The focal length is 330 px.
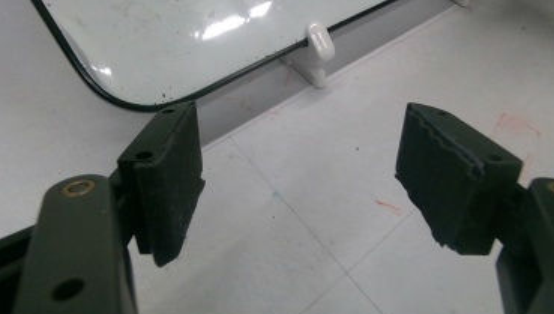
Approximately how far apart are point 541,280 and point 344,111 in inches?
5.81

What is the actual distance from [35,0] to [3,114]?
8.5cm

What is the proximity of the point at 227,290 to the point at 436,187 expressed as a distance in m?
0.10

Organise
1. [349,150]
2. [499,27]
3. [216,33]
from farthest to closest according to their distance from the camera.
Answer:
[499,27] → [349,150] → [216,33]

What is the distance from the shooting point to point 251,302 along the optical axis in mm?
136

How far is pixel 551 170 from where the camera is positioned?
18.7cm

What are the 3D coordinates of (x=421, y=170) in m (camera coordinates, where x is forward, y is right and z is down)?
(0.095, 0.042, 0.004)

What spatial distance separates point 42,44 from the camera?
0.21 metres

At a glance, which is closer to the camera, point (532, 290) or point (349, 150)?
point (532, 290)

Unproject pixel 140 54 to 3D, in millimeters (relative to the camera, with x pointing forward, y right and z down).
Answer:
(145, -61, -45)

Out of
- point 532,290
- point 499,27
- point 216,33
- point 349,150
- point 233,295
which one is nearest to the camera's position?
point 532,290

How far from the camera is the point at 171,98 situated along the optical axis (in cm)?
15.2

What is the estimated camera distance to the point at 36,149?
170 mm

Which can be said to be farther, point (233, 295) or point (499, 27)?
point (499, 27)

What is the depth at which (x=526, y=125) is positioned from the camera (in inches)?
8.06

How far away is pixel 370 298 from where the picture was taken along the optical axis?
0.14 metres

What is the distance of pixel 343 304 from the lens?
0.454ft

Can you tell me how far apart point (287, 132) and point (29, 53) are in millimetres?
173

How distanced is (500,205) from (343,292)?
84 millimetres

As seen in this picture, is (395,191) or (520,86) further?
(520,86)

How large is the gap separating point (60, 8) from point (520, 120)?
0.26 m

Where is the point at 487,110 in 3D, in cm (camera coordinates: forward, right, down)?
(20.9, 13.7, -3.0)

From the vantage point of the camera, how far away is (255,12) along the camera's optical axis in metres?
0.17
